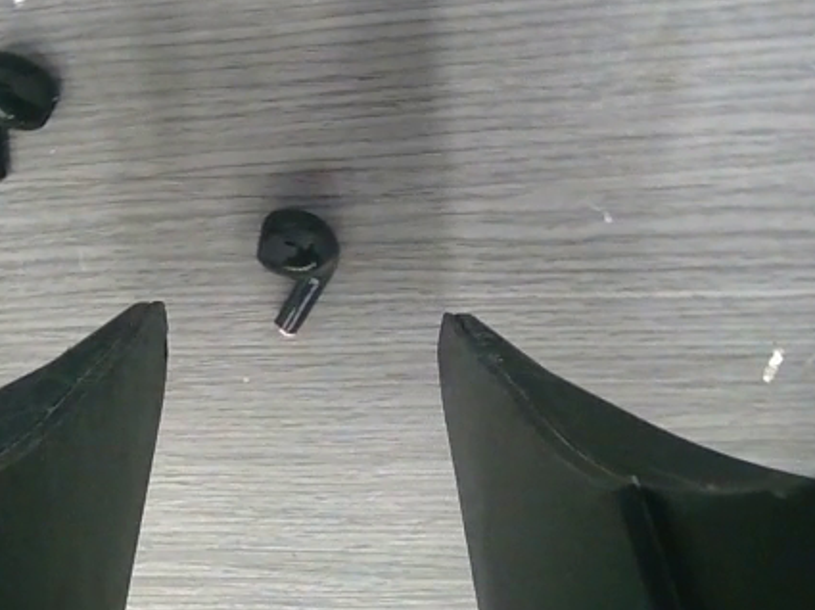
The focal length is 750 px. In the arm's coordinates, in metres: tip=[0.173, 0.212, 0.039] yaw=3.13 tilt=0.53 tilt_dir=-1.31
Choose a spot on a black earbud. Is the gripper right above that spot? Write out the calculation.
Black earbud: at (300, 250)
Where the gripper would land: (316, 291)
Error right in the image: about -0.003 m
Error up in the image: about 0.012 m
Image right, in the arm's axes = (cos(yaw), sin(yaw)) = (cos(3.13), sin(3.13)) = (-1.000, 0.012)
Image up, in the arm's axes = (-sin(yaw), cos(yaw)) = (-0.012, -1.000)
Move = error right * image right + error up * image up = -0.003 * (-1.000, 0.012) + 0.012 * (-0.012, -1.000) = (0.003, -0.012) m
Target = tip + move = (0.173, 0.212) + (0.003, -0.012) = (0.176, 0.200) m
Length of the move = sqrt(0.003^2 + (-0.012)^2) = 0.012 m
Lined up (within 0.02 m)? 0.012 < 0.02, so yes
